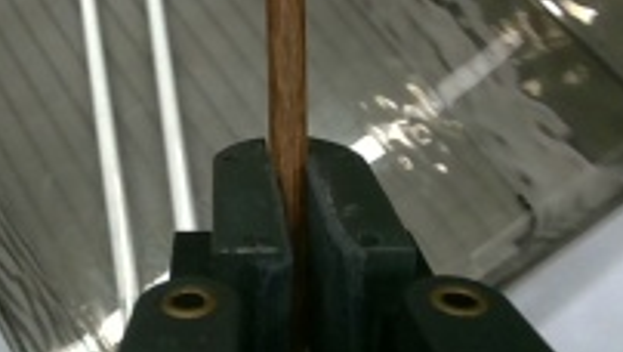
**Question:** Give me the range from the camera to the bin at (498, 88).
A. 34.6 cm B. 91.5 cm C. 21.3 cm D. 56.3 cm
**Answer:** C. 21.3 cm

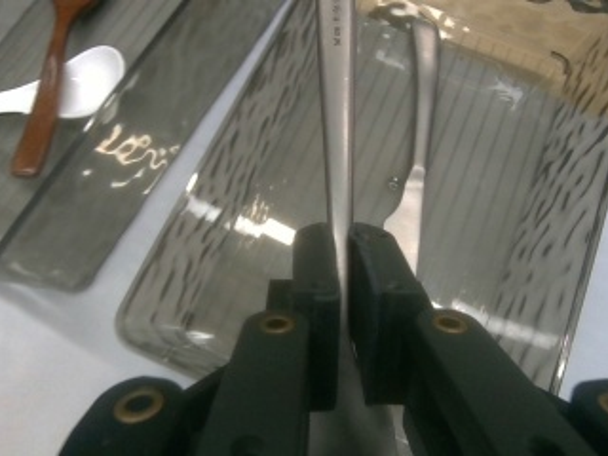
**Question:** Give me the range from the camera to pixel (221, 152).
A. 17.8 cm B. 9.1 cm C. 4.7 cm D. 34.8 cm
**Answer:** A. 17.8 cm

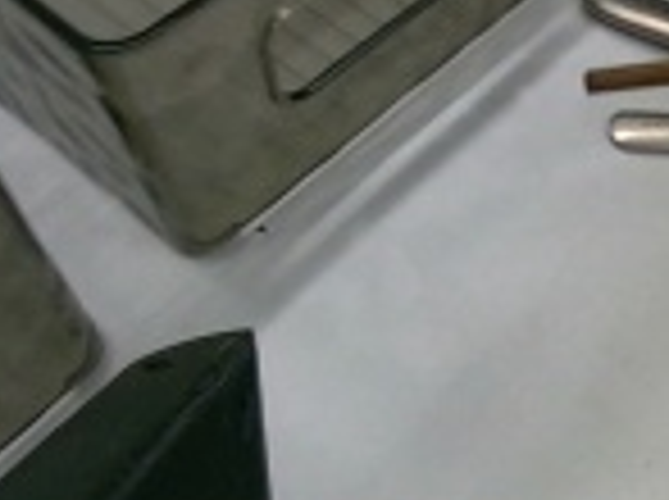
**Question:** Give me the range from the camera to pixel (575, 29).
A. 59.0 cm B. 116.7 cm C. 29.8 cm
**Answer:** C. 29.8 cm

